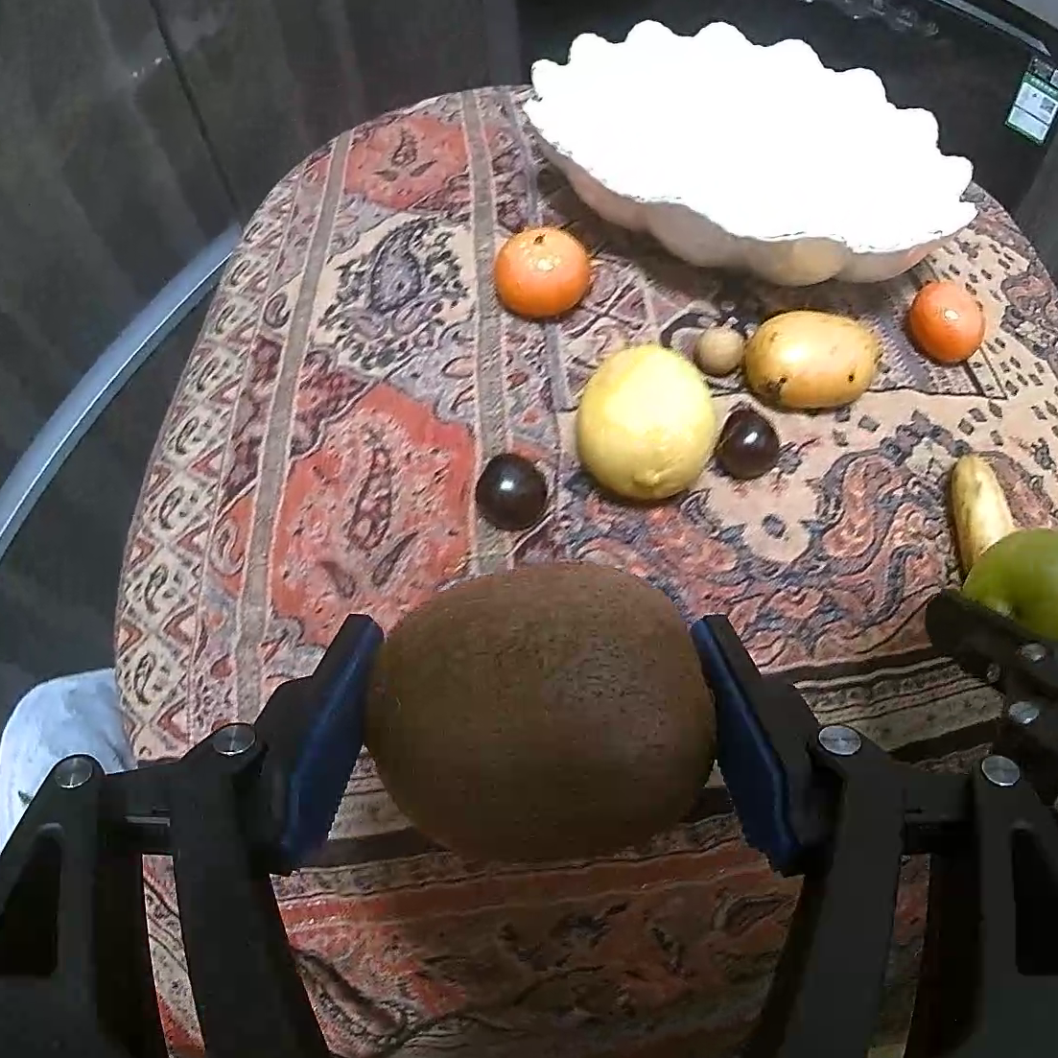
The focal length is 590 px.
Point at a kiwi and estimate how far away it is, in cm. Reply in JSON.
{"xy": [539, 711], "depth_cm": 8.3}
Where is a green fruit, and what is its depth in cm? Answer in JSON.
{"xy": [1034, 576], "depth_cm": 11.7}
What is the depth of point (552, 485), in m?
0.248
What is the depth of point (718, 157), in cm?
35.4
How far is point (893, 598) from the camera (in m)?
0.211
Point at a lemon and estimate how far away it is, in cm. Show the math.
Position in the image: (646, 425)
Edge pixels: (646, 345), (646, 499)
Size in the image = 499 - 345 = 154 px
Real size ~ 5.9 cm
Depth = focal length * real size / size in the image = 590 * 5.9 / 154 = 22.6 cm
